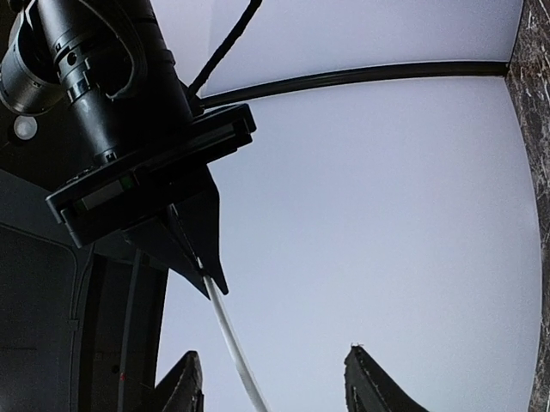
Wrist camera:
[request] In terms of distance from the camera, does the point at x=474, y=291 exceed the point at x=114, y=167?
[reply] yes
[request] Which is closer: the point at x=344, y=202, the point at x=312, y=93?
[reply] Measured from the camera, the closer of the point at x=344, y=202 and the point at x=312, y=93 is the point at x=344, y=202.
[request] How far away does the point at x=460, y=165 sit from the point where this was shot, in cm?
[reply] The point at x=460, y=165 has a depth from the camera of 56.7 cm.
